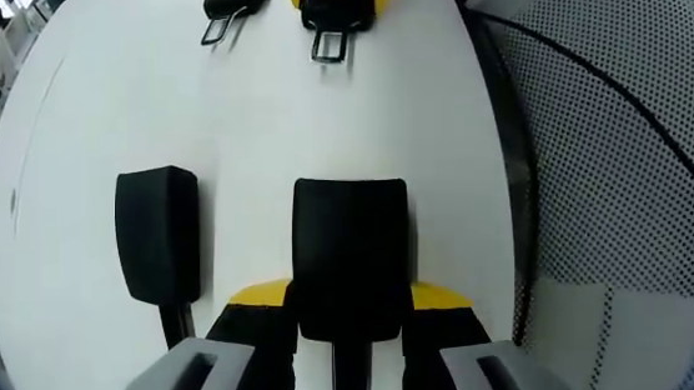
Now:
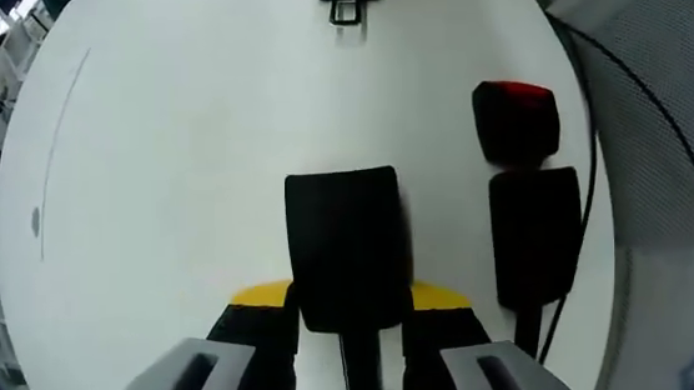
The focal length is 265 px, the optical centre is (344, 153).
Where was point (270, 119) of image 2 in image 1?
[150, 121]
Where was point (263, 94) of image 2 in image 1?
[151, 100]
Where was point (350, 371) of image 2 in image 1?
moved
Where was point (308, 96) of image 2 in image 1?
[177, 102]
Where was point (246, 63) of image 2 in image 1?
[148, 74]
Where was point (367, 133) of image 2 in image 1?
[208, 134]
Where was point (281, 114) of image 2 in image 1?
[157, 117]
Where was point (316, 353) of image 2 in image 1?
[156, 317]
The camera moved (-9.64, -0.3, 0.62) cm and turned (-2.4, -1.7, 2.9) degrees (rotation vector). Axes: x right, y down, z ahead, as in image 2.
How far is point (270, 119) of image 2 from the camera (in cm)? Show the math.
Match in image 1: (150, 121)
Lens distortion: too large to triangulate
Estimated depth ≈ 15.5 cm
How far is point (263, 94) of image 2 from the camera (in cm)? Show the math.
Match in image 1: (151, 100)
Lens distortion: too large to triangulate
Estimated depth ≈ 16.0 cm
